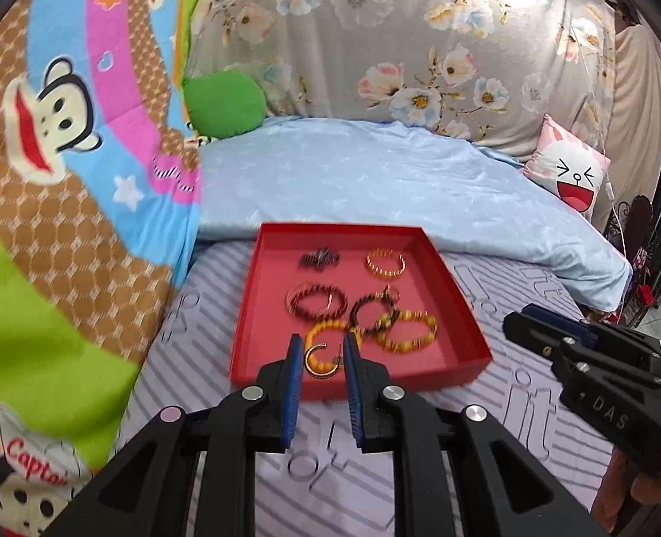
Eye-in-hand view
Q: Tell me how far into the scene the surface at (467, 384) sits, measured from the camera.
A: 0.249 m
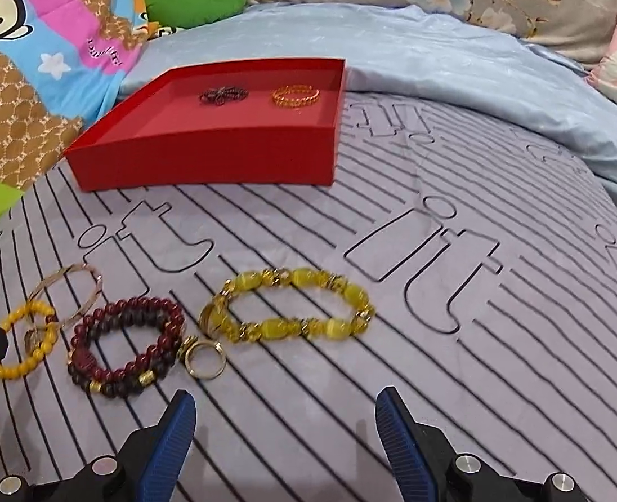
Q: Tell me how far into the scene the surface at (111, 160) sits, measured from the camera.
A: 0.257 m
